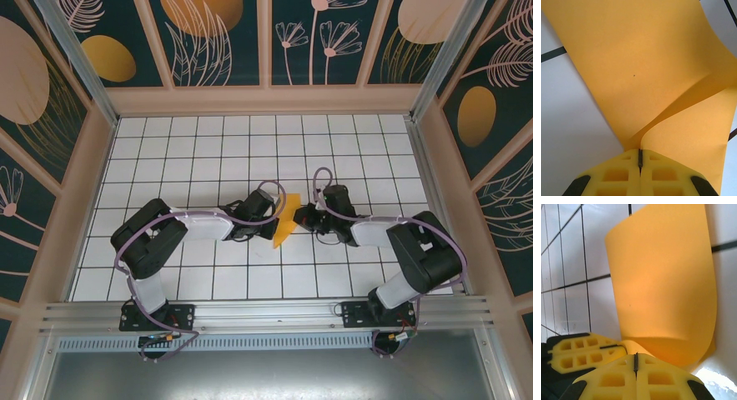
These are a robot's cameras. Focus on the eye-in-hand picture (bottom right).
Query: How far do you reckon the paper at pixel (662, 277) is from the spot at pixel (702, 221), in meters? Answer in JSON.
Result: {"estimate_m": 0.042}
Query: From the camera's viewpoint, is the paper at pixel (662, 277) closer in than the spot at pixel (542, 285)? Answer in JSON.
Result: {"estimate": true}
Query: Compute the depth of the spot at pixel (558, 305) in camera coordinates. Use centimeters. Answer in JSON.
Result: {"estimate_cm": 33.1}
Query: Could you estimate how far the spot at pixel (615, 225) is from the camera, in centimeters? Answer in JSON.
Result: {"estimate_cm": 15.6}
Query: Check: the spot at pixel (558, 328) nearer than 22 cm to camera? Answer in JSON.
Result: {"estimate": false}
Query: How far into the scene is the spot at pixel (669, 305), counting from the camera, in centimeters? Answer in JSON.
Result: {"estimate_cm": 11.2}
